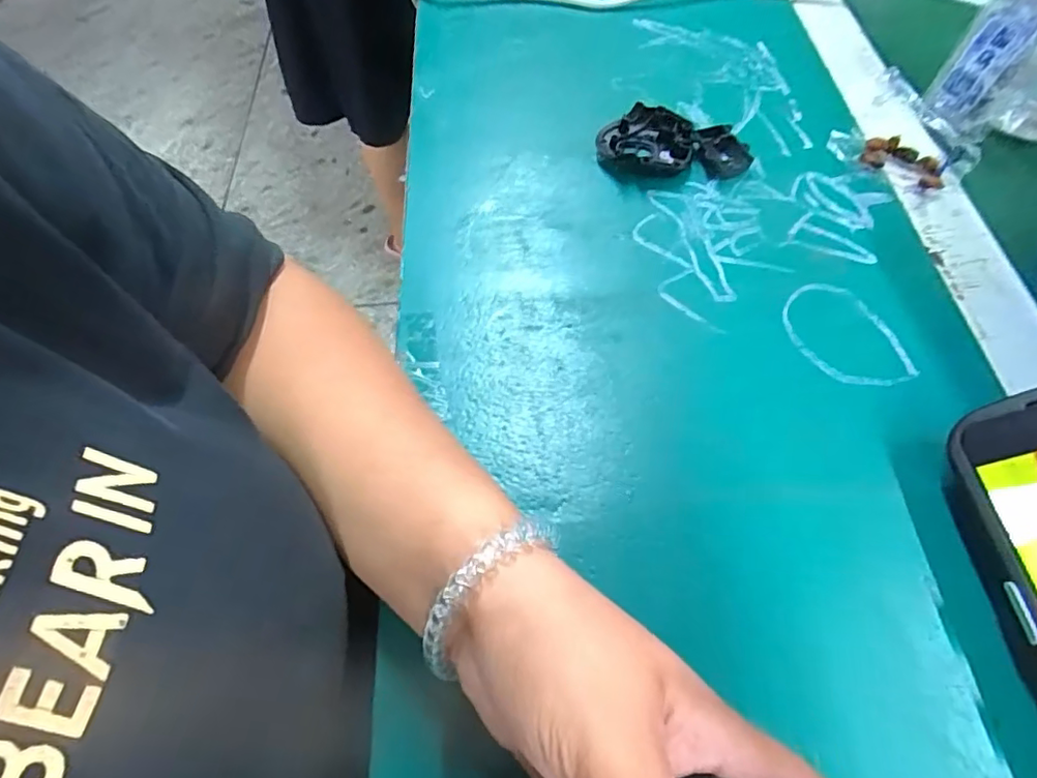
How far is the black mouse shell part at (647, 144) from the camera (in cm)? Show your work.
Endpoints: (595, 142), (698, 143)
True span ≈ 6.8 cm
Apparent span = sqrt((698 - 595)^2 + (143 - 142)^2) = 103 px
Focal length ≈ 590 px
Depth = focal length * true span / apparent span = 590 * 6.8 / 103 = 39.0 cm
